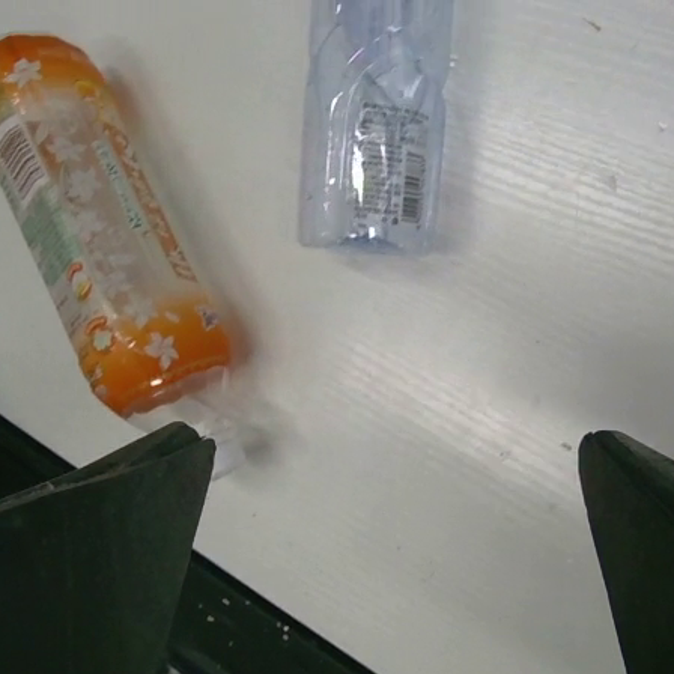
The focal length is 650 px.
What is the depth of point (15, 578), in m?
0.076
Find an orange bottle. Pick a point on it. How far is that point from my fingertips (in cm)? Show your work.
Where the fingertips would meet: pixel (391, 438), depth ≈ 14.9 cm
Orange bottle: pixel (139, 315), depth ≈ 27.2 cm
Ahead = object depth − fingertip depth = 27.2 − 14.9 = 12.3 cm
Right of the fingertips ≈ -10.8 cm
Down from the fingertips ≈ -3.6 cm
Distance = √(ahead² + right² + down²) = √(12.3² + (-10.8)² + (-3.6)²) = 16.8 cm
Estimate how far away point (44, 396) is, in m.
0.372
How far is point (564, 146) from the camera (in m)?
0.262
